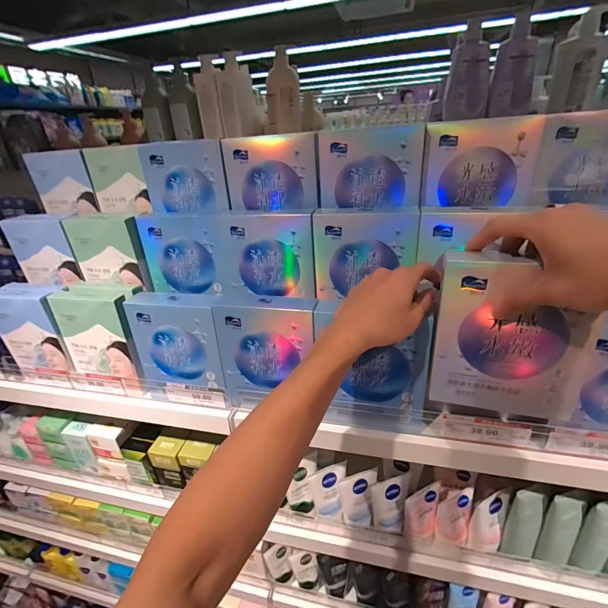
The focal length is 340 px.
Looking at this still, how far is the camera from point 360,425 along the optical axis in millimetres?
477

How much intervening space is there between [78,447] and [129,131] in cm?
95.7

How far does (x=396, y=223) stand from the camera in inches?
17.67

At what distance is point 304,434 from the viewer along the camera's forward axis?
31.4 centimetres

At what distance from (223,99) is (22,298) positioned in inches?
27.07

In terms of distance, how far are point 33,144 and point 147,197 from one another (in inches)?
35.12

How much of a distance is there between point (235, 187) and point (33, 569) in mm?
1497

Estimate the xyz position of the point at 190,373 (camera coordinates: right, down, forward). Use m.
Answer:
(-0.175, 0.106, 0.524)

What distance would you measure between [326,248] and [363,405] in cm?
22.4

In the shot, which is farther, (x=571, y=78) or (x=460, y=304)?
(x=571, y=78)

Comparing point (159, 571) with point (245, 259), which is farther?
point (245, 259)

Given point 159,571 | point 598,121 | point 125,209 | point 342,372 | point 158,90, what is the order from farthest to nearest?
point 158,90, point 125,209, point 598,121, point 342,372, point 159,571

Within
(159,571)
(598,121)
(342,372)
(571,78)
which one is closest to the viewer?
(159,571)

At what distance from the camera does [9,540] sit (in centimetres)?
114.8

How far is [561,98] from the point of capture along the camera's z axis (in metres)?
0.737

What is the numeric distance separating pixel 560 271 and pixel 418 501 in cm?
44.9

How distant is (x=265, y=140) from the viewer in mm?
492

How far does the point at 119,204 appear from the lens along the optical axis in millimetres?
617

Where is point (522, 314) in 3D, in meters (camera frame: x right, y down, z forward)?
(0.216, 0.011, 0.337)

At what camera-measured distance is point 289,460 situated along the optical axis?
0.992ft

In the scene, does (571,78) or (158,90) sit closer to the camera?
(571,78)

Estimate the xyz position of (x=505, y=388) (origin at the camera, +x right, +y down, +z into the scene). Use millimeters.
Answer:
(220, 93, 373)

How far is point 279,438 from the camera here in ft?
0.991
